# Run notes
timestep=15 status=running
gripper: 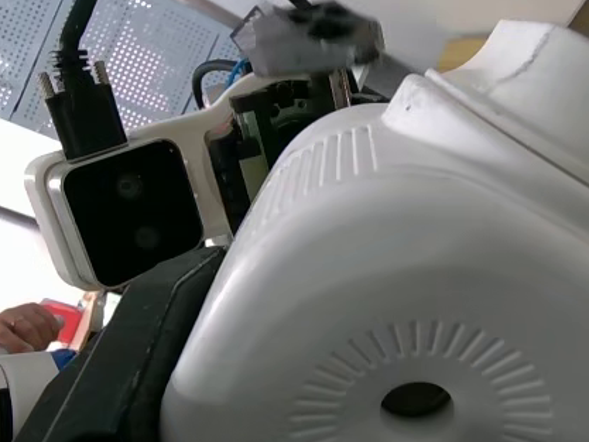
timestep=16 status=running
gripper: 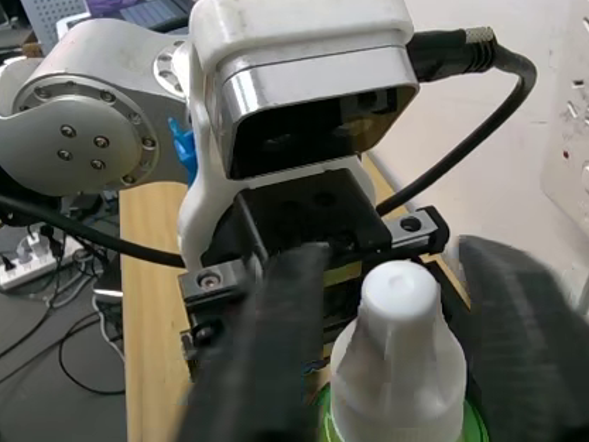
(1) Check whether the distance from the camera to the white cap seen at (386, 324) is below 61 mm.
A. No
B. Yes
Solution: A.
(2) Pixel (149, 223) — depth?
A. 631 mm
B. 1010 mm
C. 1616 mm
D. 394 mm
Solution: A.
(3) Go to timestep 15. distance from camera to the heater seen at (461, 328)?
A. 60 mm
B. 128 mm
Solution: A.
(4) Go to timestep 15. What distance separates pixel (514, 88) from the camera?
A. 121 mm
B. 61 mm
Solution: B.
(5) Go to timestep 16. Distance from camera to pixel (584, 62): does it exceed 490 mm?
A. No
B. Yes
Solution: A.
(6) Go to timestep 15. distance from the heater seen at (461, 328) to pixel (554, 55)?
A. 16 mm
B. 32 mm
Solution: B.
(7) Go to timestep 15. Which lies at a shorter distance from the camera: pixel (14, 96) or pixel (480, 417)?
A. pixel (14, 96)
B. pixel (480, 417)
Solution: B.
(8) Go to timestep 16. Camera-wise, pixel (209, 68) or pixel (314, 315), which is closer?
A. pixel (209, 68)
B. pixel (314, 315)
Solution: B.
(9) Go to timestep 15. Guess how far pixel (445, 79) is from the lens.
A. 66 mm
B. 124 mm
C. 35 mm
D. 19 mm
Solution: A.
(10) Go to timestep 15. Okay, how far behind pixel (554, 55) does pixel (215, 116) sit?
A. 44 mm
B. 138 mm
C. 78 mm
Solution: B.
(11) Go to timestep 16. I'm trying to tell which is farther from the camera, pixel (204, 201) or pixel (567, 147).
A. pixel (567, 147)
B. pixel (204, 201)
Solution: A.
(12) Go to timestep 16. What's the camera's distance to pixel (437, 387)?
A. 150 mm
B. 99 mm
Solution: B.
